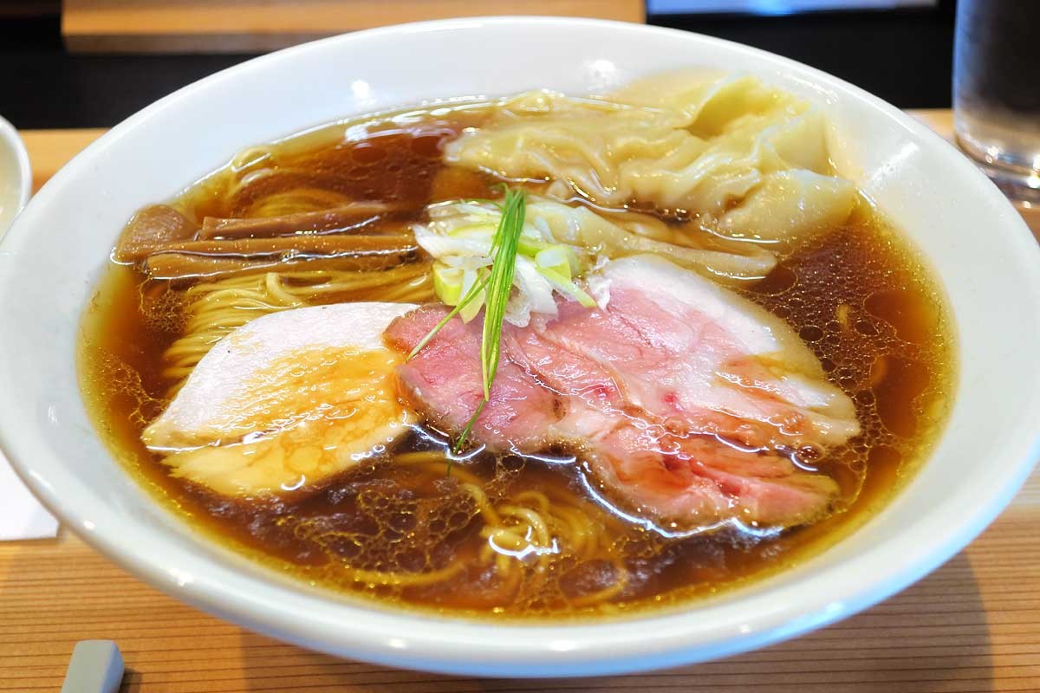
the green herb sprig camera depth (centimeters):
23.7
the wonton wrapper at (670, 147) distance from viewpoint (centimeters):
30.4
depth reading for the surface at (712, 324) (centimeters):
24.9
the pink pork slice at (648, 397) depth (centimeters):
23.2
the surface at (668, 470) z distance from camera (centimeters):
21.9
